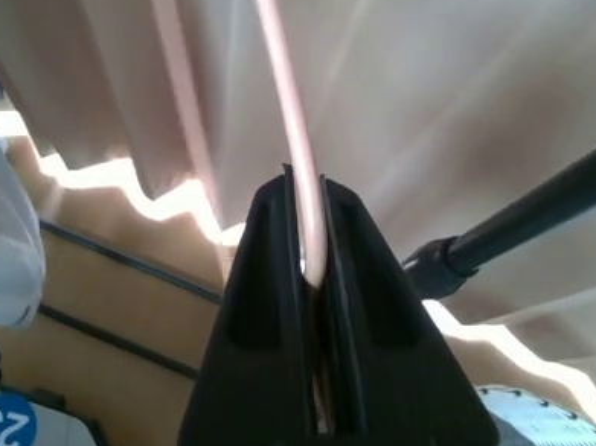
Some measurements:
From where the camera sits, does point (584, 296) lie nearer than point (567, 363)? Answer: yes
From where the camera sits, does point (179, 305) lie nearer than point (148, 9)? Answer: no
From where the camera sits, does point (32, 353) lie nearer than point (464, 137)? Answer: no
How much distance separates the camera from point (57, 273)? Answer: around 38.1 inches
how far is point (567, 363) from point (464, 137) in real life Answer: around 27.2 inches
